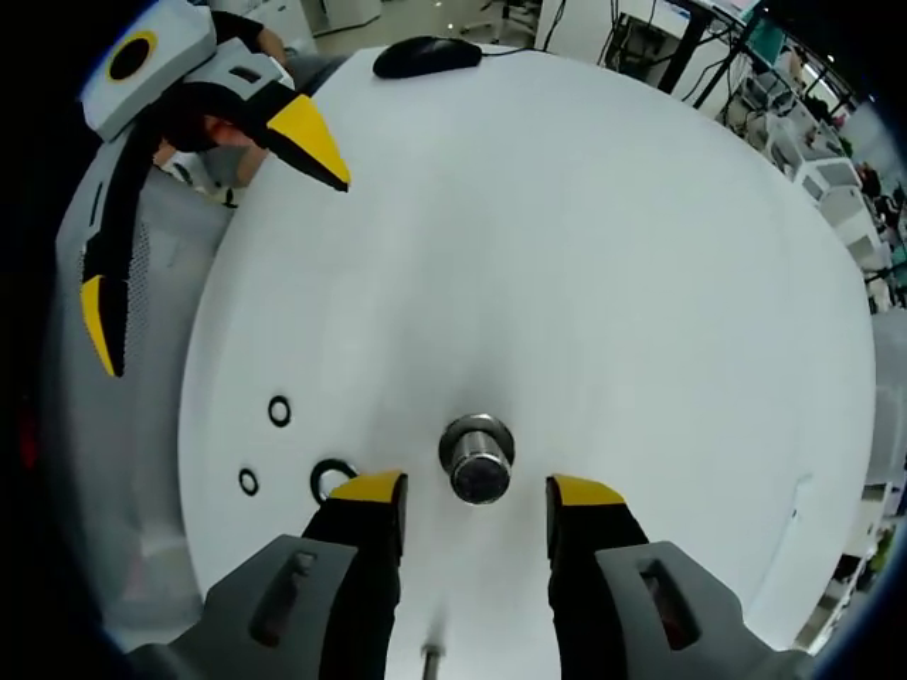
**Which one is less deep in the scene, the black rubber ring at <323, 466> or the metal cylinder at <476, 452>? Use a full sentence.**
When the black rubber ring at <323, 466> and the metal cylinder at <476, 452> are compared by distance to the camera, the closer is the metal cylinder.

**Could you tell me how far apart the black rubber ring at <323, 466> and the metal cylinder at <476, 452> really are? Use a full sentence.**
The actual distance between the black rubber ring at <323, 466> and the metal cylinder at <476, 452> is close to 0.109 m.

